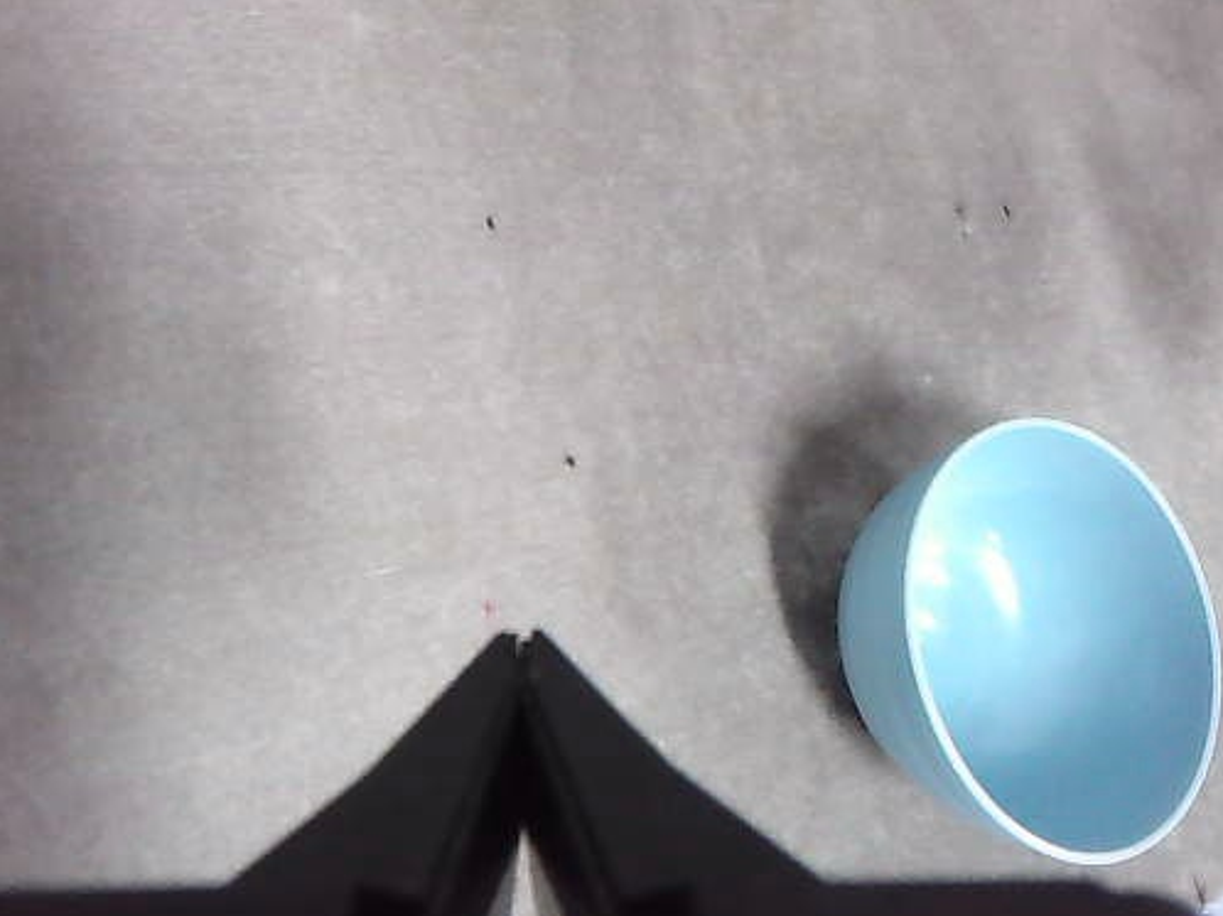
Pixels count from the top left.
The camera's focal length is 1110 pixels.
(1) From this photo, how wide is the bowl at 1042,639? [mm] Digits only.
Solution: 122
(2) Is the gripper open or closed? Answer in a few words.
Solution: Closed
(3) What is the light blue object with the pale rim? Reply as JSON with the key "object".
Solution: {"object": "bowl"}
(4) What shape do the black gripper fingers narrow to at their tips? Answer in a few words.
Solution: A point
